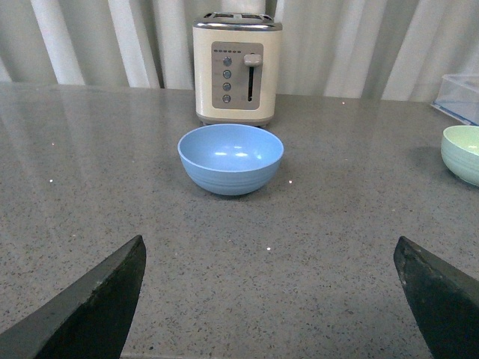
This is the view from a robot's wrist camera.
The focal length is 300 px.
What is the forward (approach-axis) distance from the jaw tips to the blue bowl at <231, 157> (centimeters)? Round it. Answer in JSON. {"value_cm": 32}
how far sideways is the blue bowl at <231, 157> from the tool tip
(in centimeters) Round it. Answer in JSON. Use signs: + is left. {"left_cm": 2}
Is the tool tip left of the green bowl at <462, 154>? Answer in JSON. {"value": true}
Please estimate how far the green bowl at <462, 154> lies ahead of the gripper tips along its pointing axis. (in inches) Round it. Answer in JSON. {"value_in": 11}
